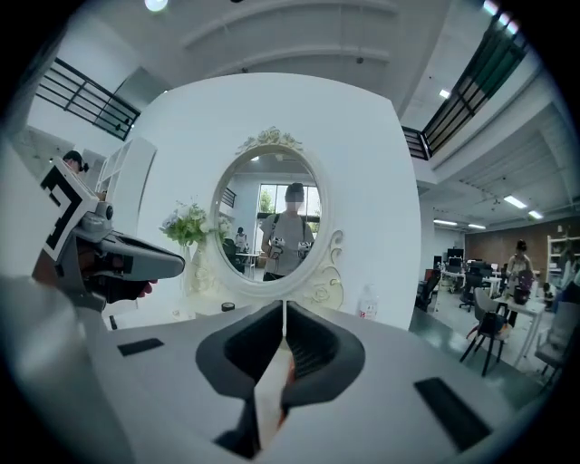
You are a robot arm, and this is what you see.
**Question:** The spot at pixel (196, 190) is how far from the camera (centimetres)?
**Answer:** Around 57.4 centimetres.

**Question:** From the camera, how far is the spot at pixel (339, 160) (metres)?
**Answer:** Around 0.499 metres.

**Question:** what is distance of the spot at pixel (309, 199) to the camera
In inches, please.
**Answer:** Around 20.9 inches.

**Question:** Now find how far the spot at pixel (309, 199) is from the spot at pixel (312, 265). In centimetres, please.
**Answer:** Around 25.4 centimetres.

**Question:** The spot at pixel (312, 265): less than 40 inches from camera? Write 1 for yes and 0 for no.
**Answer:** 1

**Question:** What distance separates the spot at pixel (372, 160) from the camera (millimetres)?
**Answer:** Around 490 millimetres.

